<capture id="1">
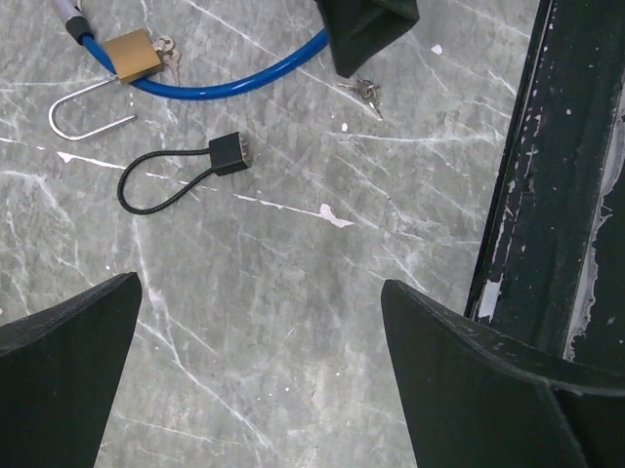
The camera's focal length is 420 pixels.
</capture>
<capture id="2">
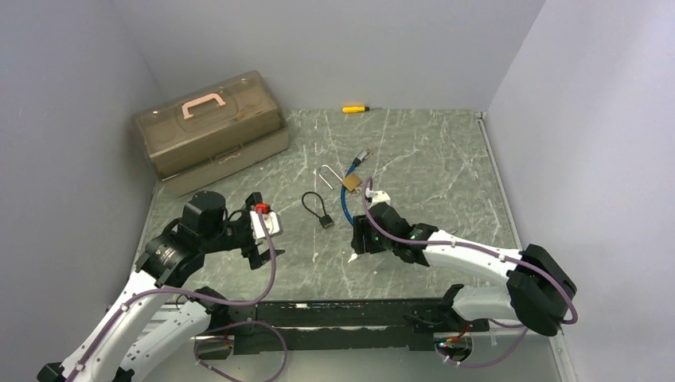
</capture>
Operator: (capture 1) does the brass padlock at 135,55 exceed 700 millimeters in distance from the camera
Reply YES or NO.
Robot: NO
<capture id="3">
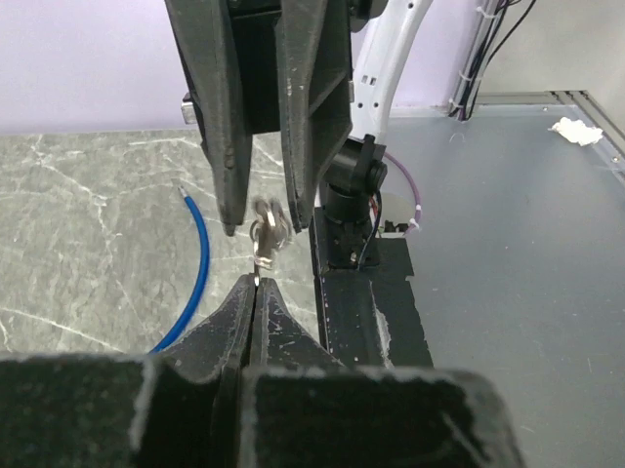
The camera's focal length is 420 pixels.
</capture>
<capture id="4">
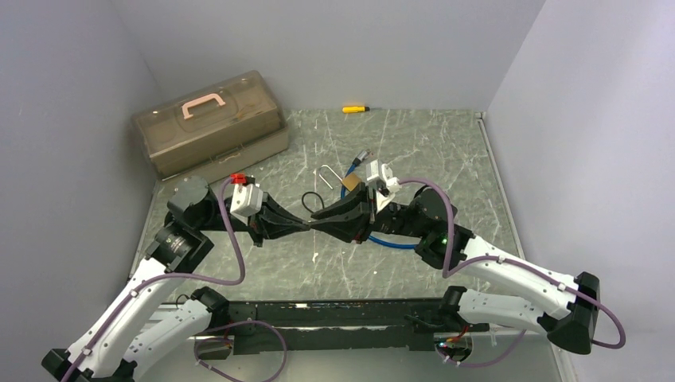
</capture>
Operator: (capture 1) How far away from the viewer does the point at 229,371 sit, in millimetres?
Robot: 361 millimeters
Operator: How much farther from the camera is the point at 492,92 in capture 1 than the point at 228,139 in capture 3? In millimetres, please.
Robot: 244 millimeters
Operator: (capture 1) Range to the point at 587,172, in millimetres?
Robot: 344 millimeters
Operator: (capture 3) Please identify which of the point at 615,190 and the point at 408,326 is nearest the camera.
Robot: the point at 408,326
